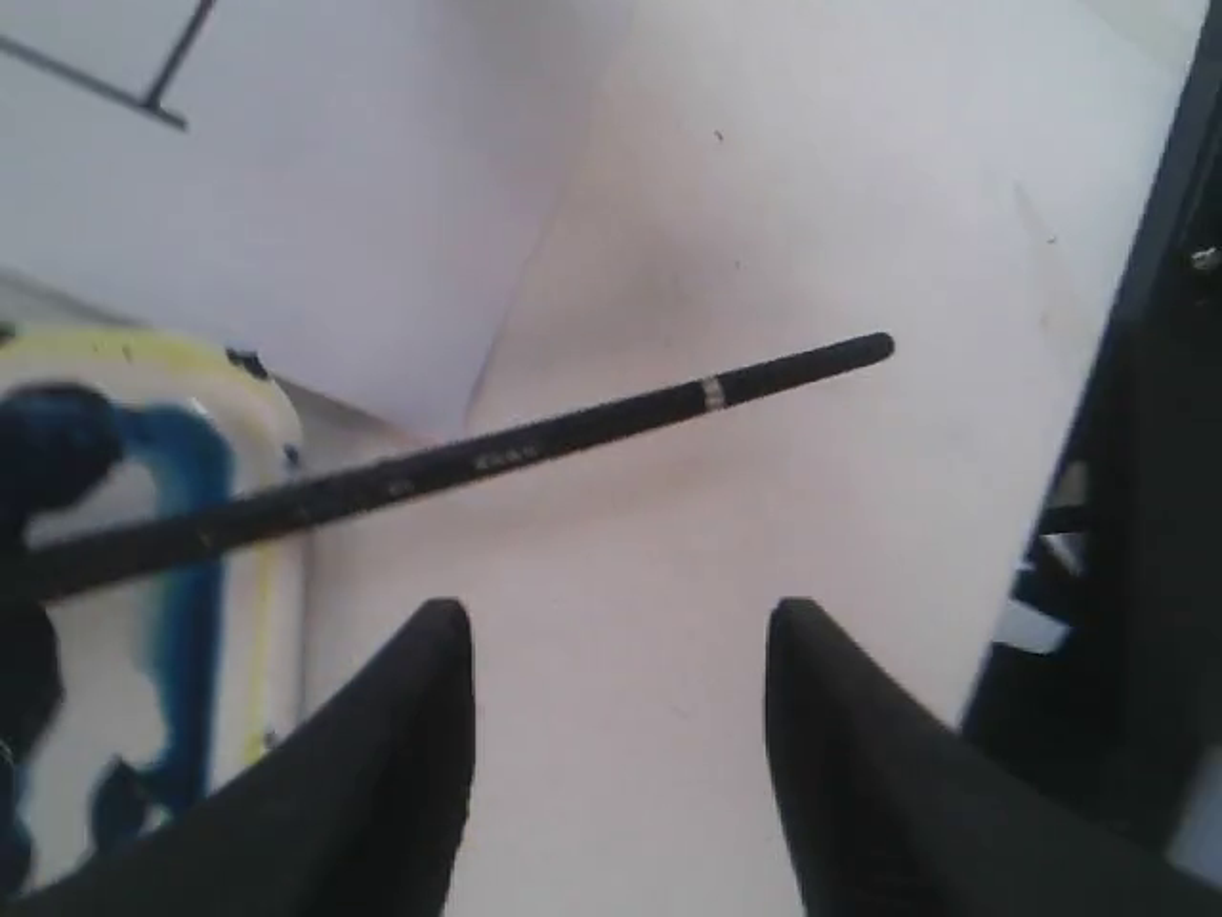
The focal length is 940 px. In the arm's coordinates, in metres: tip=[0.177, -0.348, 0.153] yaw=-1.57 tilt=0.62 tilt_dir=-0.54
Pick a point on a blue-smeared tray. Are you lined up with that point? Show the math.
Blue-smeared tray: pixel (125, 425)
Spot straight below the gripper: (438, 618)
Error right in the image ≈ -0.074 m
Error up in the image ≈ 0.045 m
Image right, in the arm's axes = (cos(yaw), sin(yaw)) = (cos(-1.57), sin(-1.57)) = (0.001, -1.000)
Image up, in the arm's axes = (-sin(yaw), cos(yaw)) = (1.000, 0.001)
Move = error right × image right + error up × image up = -0.074 × (0.001, -1.000) + 0.045 × (1.000, 0.001) = (0.045, 0.074) m
Goal = tip + move = (0.177, -0.348) + (0.045, 0.074) = (0.222, -0.274) m
Distance to move = √(0.045² + 0.074²) = 0.087 m
Lined up (within 0.02 m)? 0.087 ≥ 0.02, so no
